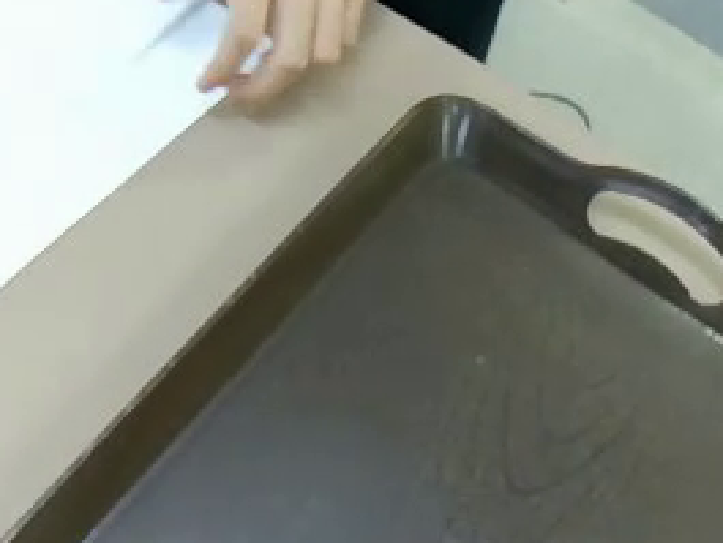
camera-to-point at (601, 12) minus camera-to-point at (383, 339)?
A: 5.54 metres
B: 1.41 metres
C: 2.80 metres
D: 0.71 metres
B
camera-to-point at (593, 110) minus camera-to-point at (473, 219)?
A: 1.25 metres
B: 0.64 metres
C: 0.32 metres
A
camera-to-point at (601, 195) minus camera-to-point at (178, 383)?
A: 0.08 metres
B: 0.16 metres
A
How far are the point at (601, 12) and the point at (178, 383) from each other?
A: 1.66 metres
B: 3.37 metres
A
